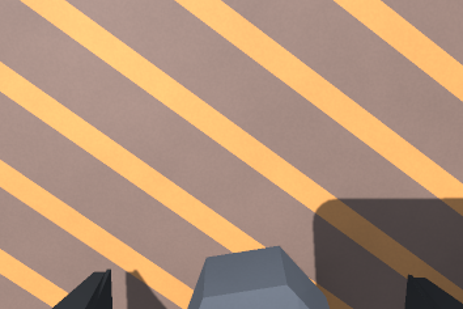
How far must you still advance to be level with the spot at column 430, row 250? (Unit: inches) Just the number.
0.5
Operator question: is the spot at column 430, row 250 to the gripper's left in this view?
no
